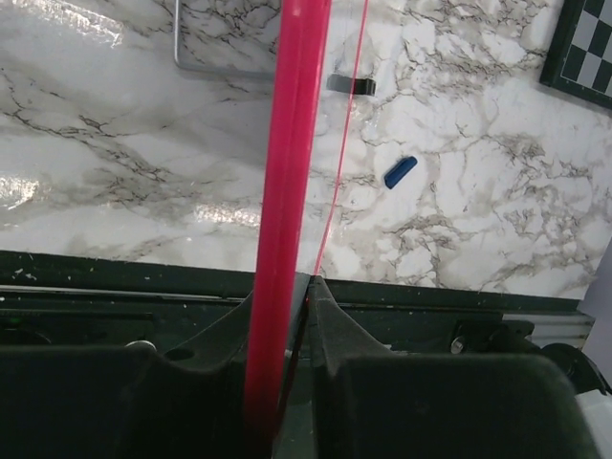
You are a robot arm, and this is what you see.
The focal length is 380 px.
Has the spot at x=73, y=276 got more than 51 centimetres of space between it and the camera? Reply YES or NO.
NO.
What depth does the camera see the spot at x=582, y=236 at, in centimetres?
62.8 centimetres.
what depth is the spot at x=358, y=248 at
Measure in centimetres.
40.9 centimetres.
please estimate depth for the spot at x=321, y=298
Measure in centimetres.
11.1 centimetres.
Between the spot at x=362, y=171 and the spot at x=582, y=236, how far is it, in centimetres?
48.4 centimetres.
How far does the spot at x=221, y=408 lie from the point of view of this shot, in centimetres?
6.1 centimetres.
